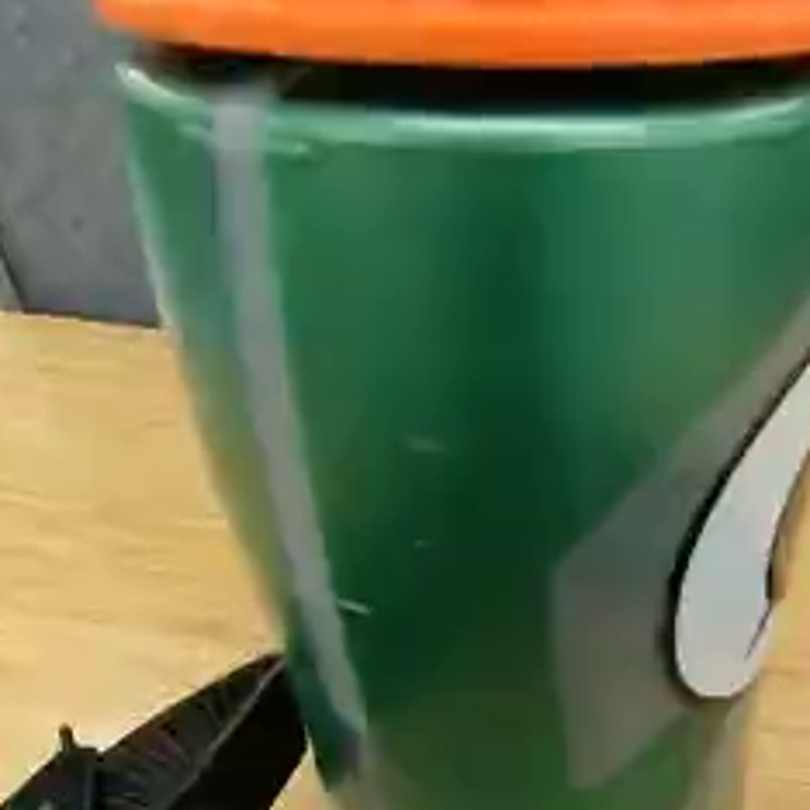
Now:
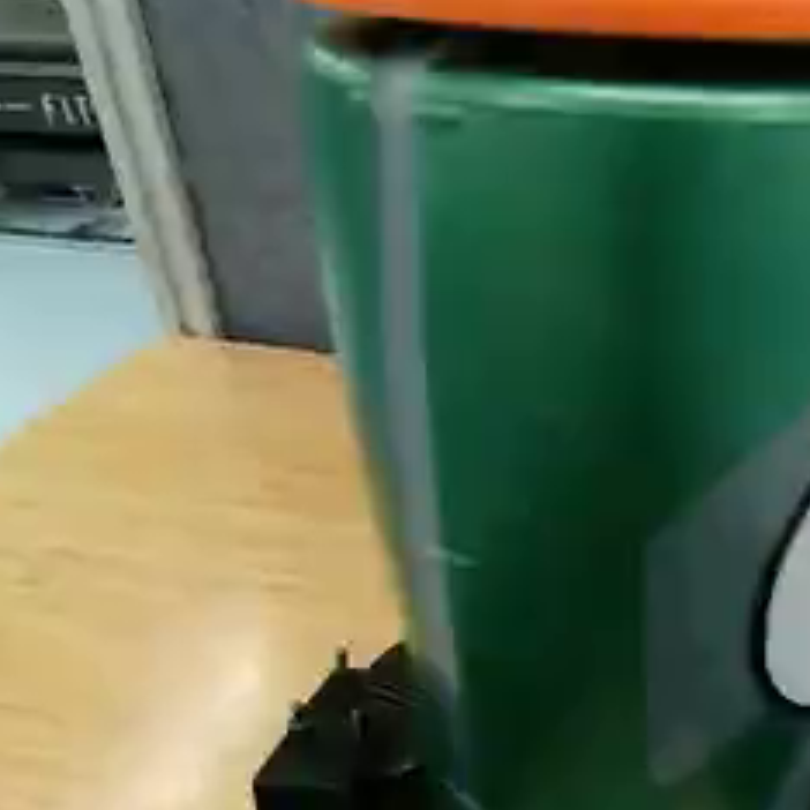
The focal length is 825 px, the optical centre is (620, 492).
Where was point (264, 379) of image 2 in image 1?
[55, 371]
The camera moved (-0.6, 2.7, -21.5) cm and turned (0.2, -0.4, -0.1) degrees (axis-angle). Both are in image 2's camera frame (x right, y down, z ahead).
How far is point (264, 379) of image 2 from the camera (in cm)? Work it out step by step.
Same point in image 1: (55, 371)
Lens distortion: small
Without the rotation = (55, 371) rotated by (-0.2, 0.4, 0.1) degrees = (64, 374)
Shift in x = 64 - 264 = -200 px
Pixels from centre = 64 - 620 = -556 px
Depth = (focal length × move right - pixels from centre × move ahead) / shift = (825 × (-0.6) - (-556) × (-21.5)) / (-200) = (-495 - 11954) / (-200) = -12449 / (-200) = 62.2 cm
